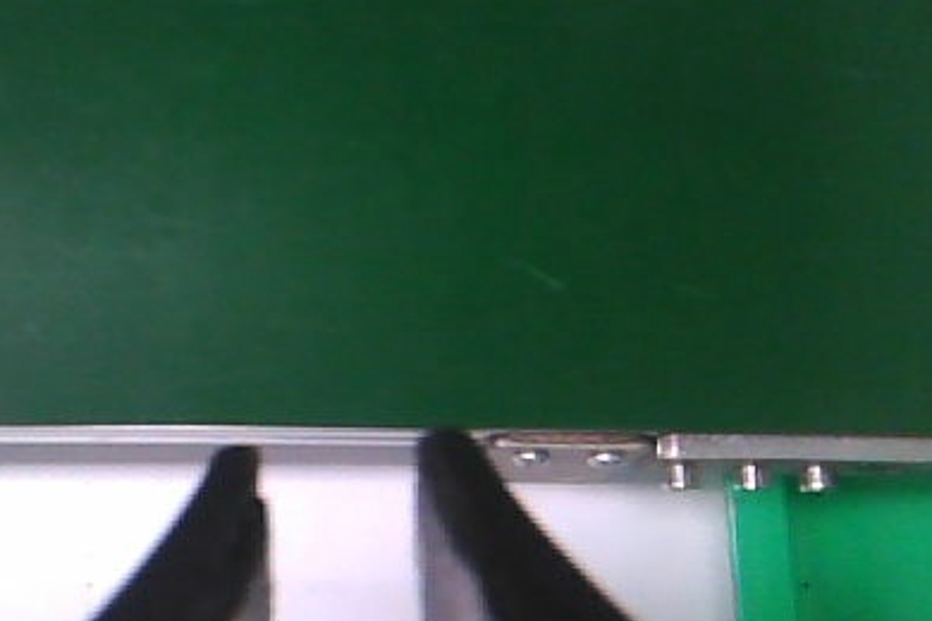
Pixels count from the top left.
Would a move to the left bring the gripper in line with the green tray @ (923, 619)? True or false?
false
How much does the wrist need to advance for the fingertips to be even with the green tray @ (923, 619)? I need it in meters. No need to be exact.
0.15m
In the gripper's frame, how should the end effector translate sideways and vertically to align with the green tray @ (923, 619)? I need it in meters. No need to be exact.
right by 0.14m, down by 0.13m
